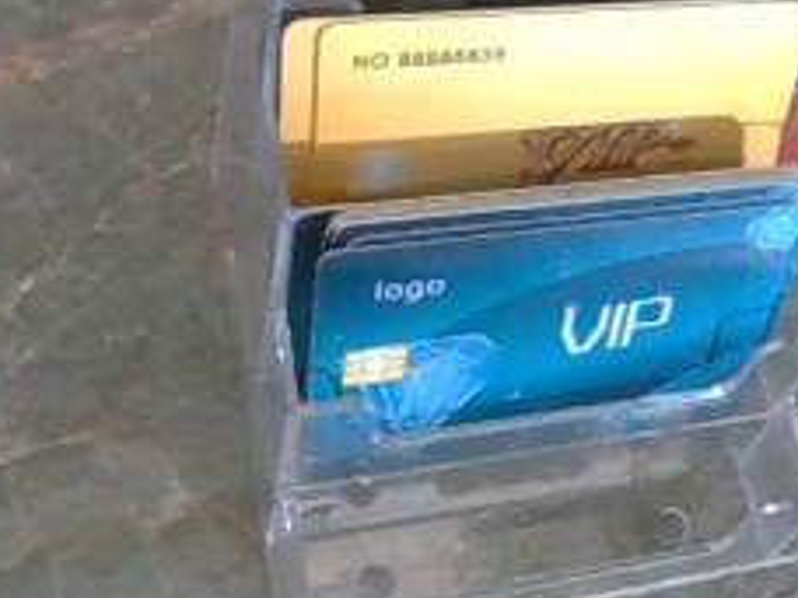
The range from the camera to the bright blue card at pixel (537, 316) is 236 mm.
